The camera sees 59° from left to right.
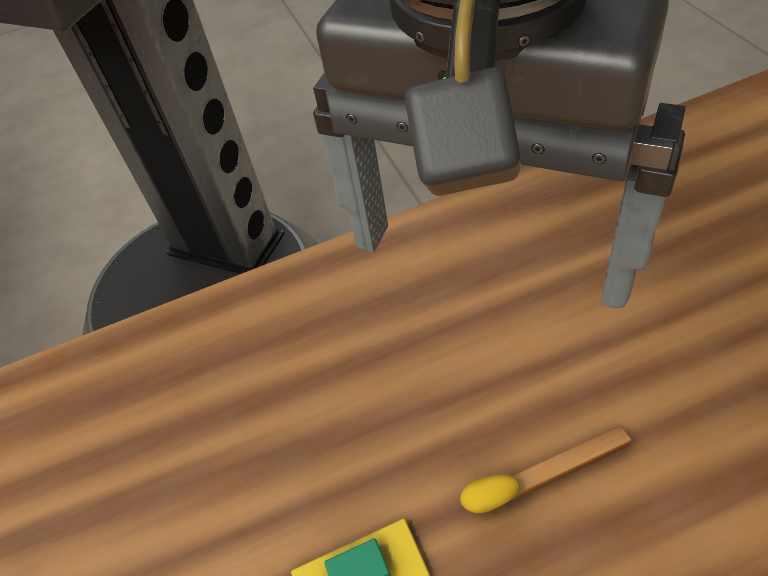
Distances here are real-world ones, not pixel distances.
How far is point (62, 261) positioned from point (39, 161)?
1.667 feet

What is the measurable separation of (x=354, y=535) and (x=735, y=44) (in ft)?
7.106

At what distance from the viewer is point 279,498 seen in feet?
1.926

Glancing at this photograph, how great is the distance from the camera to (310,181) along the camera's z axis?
6.485 ft

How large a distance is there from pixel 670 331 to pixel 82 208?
1840 millimetres

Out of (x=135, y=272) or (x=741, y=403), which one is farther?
(x=135, y=272)

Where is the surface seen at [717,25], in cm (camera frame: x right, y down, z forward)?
(108.7, -85.5, 220.5)

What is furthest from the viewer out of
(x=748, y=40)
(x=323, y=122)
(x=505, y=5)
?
(x=748, y=40)

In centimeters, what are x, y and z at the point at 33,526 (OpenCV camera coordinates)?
(-31.1, 21.1, 60.0)

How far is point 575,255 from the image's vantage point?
715mm

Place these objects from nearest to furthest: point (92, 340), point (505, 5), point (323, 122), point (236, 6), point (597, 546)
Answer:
point (505, 5) → point (323, 122) → point (597, 546) → point (92, 340) → point (236, 6)

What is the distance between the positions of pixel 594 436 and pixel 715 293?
0.667 feet

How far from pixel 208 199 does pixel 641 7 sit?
1153 millimetres

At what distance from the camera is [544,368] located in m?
0.635

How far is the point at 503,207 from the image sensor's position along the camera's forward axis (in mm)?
772

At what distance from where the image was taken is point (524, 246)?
731mm

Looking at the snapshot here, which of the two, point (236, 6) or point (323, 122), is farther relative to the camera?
point (236, 6)

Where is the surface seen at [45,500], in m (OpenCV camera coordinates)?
(-0.307, 0.193, 0.614)

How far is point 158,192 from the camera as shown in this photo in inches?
52.39

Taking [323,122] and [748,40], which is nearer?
[323,122]

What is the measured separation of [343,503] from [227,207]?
828mm

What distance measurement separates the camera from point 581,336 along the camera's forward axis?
2.137 ft

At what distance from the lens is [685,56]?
6.968ft
